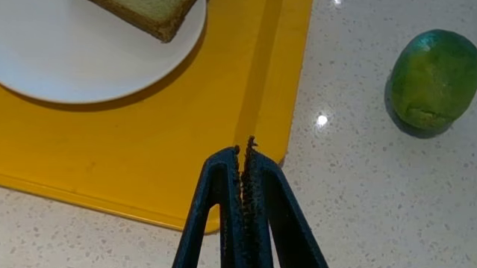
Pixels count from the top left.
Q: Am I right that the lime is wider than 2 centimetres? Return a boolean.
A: True
